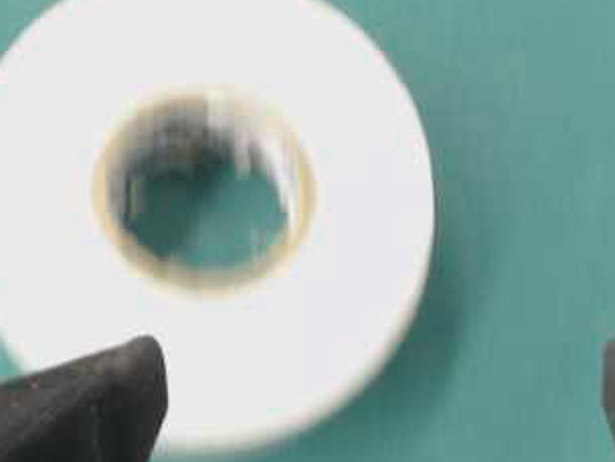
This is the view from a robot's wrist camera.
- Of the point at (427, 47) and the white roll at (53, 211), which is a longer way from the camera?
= point at (427, 47)
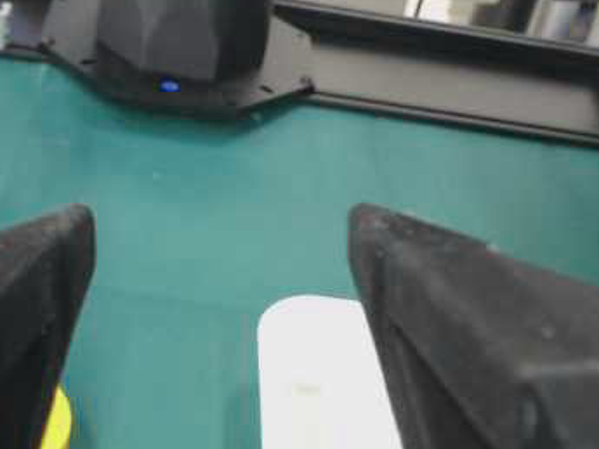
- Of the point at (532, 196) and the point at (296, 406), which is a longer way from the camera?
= point at (532, 196)
